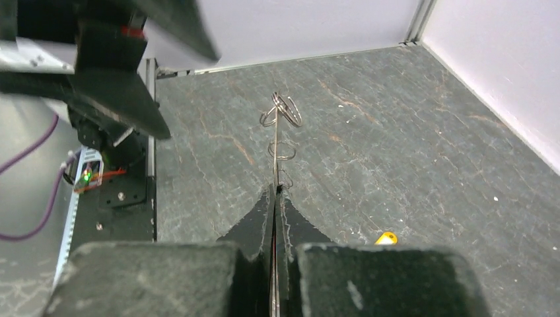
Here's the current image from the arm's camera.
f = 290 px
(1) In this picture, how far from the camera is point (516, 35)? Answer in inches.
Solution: 22.4
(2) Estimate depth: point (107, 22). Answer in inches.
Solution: 8.4
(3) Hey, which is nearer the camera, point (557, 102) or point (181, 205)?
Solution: point (181, 205)
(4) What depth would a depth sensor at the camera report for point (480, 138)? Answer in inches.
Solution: 22.2
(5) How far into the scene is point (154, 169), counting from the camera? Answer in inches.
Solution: 19.5
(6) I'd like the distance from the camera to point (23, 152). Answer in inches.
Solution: 19.8
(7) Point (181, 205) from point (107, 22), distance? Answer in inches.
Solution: 11.8
